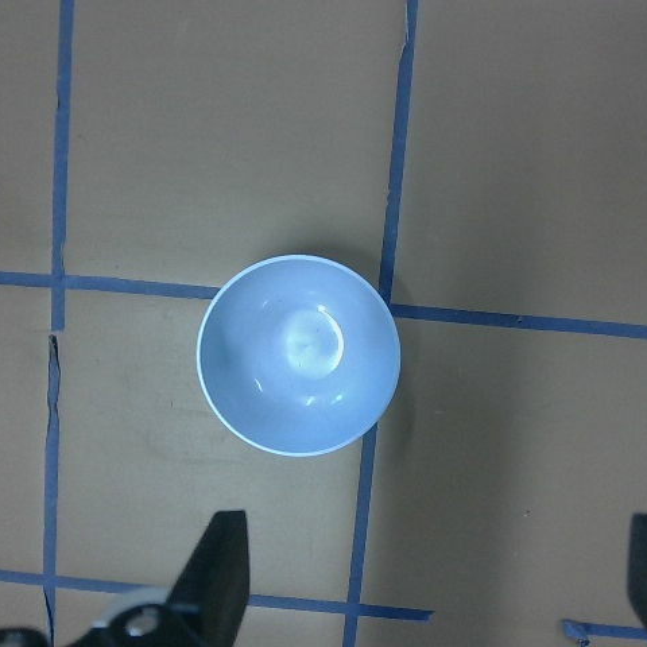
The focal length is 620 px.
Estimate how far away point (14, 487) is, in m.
0.49
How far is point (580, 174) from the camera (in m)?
0.45
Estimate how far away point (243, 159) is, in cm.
45.3
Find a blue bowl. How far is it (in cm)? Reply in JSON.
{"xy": [298, 337], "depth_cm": 46.4}
